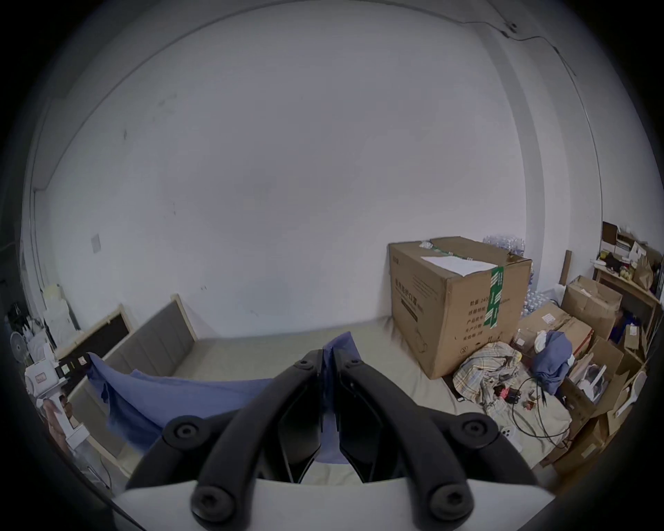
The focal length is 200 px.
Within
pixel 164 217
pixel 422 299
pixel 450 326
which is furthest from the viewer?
pixel 164 217

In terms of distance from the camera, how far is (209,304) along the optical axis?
1143mm

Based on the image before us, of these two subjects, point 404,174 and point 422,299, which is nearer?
point 422,299

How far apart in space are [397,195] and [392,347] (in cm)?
88.5

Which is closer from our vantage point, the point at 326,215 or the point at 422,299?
the point at 422,299

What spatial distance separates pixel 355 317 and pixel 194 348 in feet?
3.987

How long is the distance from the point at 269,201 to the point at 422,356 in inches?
44.69

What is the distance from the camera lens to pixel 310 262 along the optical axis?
45.61 inches

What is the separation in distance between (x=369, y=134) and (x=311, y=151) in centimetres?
36.2

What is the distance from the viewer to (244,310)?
1.184 m

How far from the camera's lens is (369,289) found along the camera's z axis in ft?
4.100

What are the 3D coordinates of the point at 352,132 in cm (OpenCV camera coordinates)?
(12.1, -77.1, 96.4)

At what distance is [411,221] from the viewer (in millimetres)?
1143

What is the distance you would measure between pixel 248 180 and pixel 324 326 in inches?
40.72

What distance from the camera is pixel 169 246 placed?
3.295 ft

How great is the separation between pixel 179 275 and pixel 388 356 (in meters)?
1.391

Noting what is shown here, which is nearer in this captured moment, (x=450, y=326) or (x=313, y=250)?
(x=450, y=326)

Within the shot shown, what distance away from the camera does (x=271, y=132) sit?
919mm

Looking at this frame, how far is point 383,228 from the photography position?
1.143 m

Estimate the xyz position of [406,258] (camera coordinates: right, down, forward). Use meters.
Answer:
(0.367, -0.040, 0.924)

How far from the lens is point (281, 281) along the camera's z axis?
1.166m

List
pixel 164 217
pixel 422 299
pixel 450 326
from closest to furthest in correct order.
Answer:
pixel 450 326 → pixel 422 299 → pixel 164 217

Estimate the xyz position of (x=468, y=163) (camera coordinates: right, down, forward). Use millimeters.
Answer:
(959, -719, 1039)
